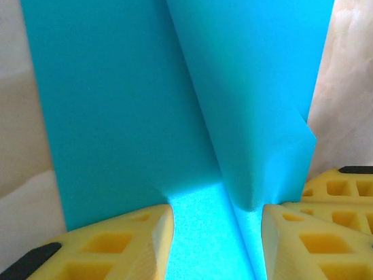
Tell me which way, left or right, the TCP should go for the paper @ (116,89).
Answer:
To grasp the paper @ (116,89), the jaws have to slide left.
